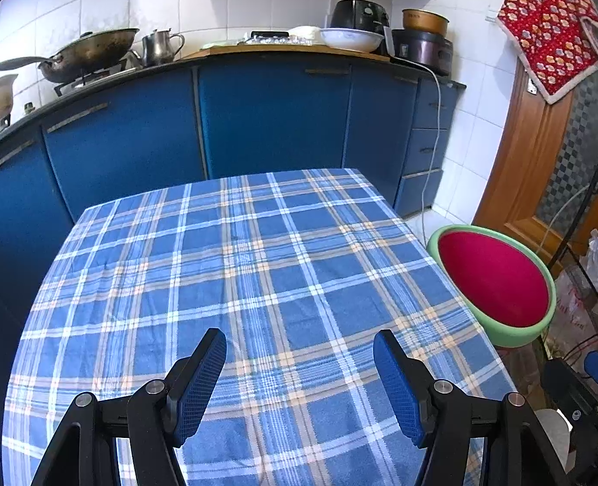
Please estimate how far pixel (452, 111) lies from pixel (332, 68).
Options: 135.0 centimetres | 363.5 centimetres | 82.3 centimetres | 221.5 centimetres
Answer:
82.3 centimetres
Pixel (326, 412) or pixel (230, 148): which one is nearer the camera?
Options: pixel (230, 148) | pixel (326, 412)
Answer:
pixel (326, 412)
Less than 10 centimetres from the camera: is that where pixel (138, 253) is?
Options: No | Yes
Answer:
No
